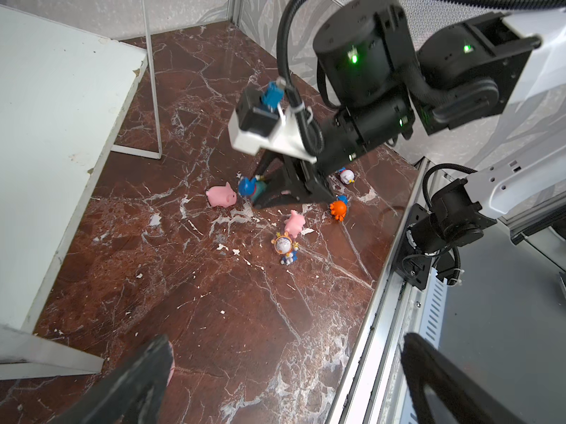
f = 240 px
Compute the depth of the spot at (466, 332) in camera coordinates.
43 centimeters
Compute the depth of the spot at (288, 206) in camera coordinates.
45 centimeters
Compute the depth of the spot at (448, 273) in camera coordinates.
49 centimeters
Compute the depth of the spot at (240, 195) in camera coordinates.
42 centimeters
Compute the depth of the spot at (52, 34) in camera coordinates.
24 centimeters
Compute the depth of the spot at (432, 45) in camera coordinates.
22 centimeters
